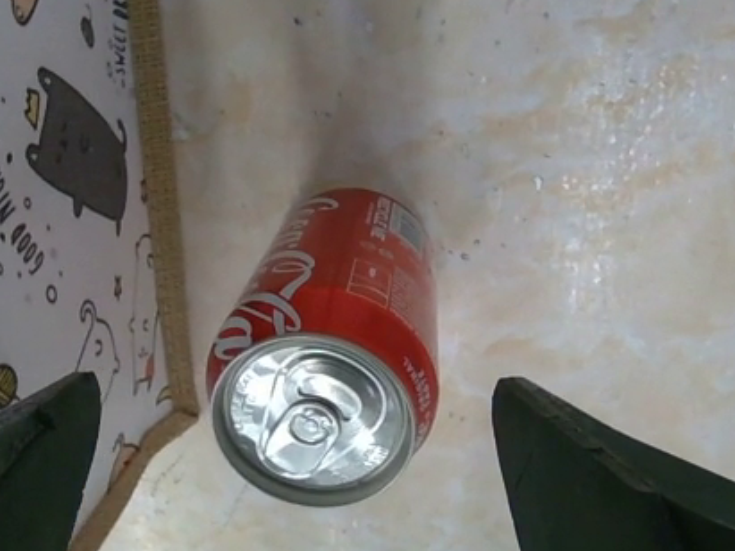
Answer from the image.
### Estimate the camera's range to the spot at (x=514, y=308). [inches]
11.4 inches

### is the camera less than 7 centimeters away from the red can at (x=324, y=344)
no

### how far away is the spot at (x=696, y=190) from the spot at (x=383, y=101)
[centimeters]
11.9 centimeters

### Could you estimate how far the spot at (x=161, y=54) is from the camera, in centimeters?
25.9 centimeters

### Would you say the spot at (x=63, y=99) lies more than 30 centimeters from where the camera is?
no

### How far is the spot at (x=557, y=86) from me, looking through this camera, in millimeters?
254 millimeters

